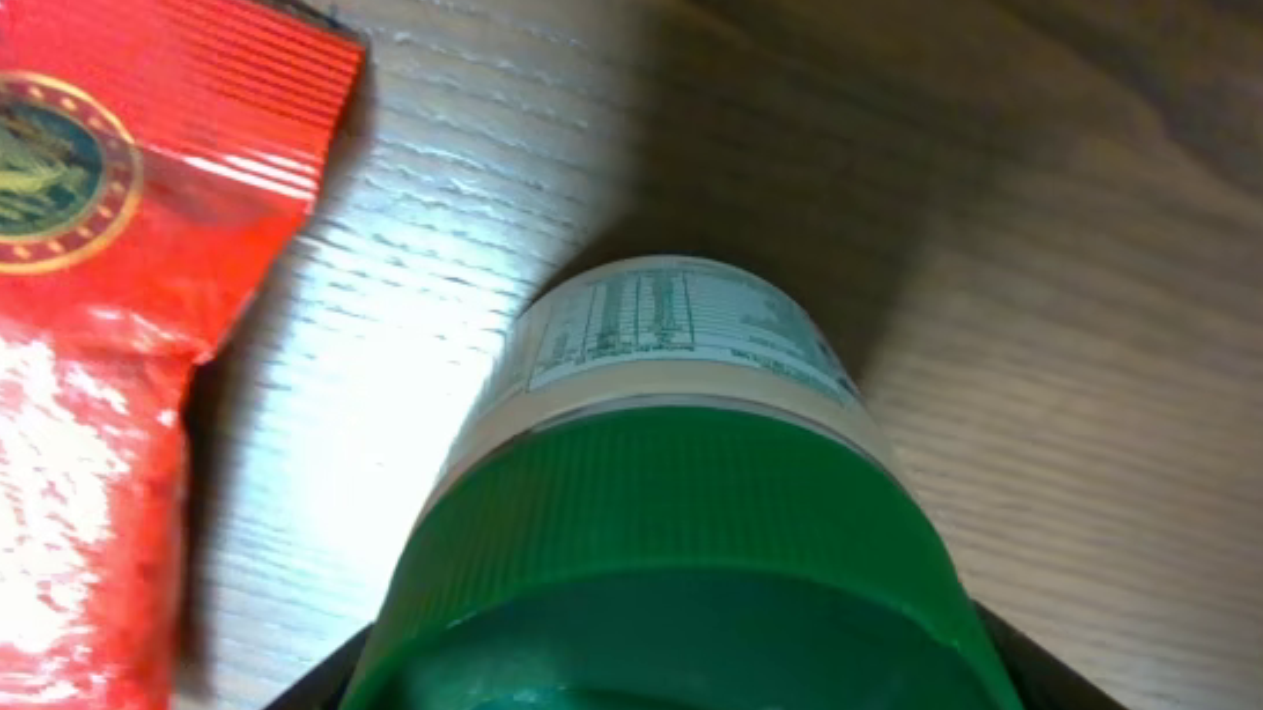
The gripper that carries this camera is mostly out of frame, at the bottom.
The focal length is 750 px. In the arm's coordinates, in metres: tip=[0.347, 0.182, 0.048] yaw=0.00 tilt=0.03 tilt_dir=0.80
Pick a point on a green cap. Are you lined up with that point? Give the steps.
Green cap: at (685, 664)
Going straight down, the gripper lands at: (649, 464)
Error right in the picture ≈ 0.002 m
Error up in the picture ≈ 0.029 m (measured in the arm's xy plane; from this camera angle, the point appears below the landing spot)
Picture right, in the arm's axes = (cos(yaw), sin(yaw)) = (cos(0.00), sin(0.00)) = (1.000, 0.000)
Picture up, in the arm's axes = (-sin(yaw), cos(yaw)) = (0.000, 1.000)
Move = error right * picture right + error up * picture up = 0.002 * (1.000, 0.000) + 0.029 * (0.000, 1.000) = (0.002, 0.029) m
Goal = tip + move = (0.347, 0.182) + (0.002, 0.029) = (0.349, 0.211) m
Distance to move = sqrt(0.002^2 + 0.029^2) = 0.029 m
Lined up (within 0.02 m)? 0.029 >= 0.02, so no
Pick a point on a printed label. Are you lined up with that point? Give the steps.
Printed label: at (662, 338)
Going straight down, the gripper lands at: (649, 464)
Error right in the picture ≈ 0.001 m
Error up in the picture ≈ 0.042 m
Picture right, in the arm's axes = (cos(yaw), sin(yaw)) = (cos(0.00), sin(0.00)) = (1.000, 0.000)
Picture up, in the arm's axes = (-sin(yaw), cos(yaw)) = (0.000, 1.000)
Move = error right * picture right + error up * picture up = 0.001 * (1.000, 0.000) + 0.042 * (0.000, 1.000) = (0.001, 0.042) m
Goal = tip + move = (0.347, 0.182) + (0.001, 0.042) = (0.348, 0.224) m
Distance to move = sqrt(0.001^2 + 0.042^2) = 0.042 m
Lined up (within 0.02 m)? 0.042 >= 0.02, so no
